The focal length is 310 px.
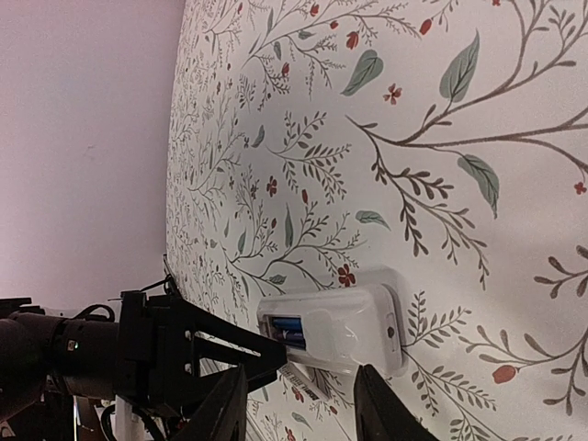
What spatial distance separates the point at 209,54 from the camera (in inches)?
16.09

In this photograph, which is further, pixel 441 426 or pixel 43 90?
pixel 43 90

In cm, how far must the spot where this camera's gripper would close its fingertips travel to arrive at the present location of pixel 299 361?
10.1

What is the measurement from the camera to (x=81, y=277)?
709mm

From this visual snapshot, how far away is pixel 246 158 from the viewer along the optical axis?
0.957 feet

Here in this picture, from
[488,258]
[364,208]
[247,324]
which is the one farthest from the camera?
[247,324]

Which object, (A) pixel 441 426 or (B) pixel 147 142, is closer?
(A) pixel 441 426

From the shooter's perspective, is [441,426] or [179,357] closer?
[441,426]

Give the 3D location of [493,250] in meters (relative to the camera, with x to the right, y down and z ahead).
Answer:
(0.074, 0.012, 0.101)

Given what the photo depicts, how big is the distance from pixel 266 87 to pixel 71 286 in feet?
2.62

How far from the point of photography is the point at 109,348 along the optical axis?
159mm

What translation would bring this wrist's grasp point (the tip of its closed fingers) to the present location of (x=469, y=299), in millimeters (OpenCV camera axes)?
(69, -21, 17)

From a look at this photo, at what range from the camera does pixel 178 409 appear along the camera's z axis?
5.79 inches

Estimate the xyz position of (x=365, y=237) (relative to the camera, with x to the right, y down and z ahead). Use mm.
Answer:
(37, 10, 163)

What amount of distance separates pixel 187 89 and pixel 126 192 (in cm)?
35.2

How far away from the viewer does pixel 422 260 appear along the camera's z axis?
131mm

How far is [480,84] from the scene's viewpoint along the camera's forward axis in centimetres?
10.0

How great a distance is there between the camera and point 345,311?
148 millimetres

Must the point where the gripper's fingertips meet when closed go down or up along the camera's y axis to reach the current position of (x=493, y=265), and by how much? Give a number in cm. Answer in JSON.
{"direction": "up", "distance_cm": 3.5}

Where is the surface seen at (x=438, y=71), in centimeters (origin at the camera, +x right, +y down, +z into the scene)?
(6.2, -6.4, 11.6)

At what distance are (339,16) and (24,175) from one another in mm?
808

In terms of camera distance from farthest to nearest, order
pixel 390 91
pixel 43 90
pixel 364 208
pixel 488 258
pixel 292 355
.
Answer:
pixel 43 90 > pixel 292 355 > pixel 364 208 > pixel 390 91 > pixel 488 258

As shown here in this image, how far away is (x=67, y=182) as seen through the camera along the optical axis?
2.096 feet

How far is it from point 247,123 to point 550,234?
10.37 inches

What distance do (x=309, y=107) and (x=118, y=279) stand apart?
0.79m

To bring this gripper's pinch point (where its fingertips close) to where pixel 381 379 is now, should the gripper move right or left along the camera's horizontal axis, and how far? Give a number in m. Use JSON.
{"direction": "right", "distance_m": 0.023}

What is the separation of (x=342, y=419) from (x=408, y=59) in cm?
21.8
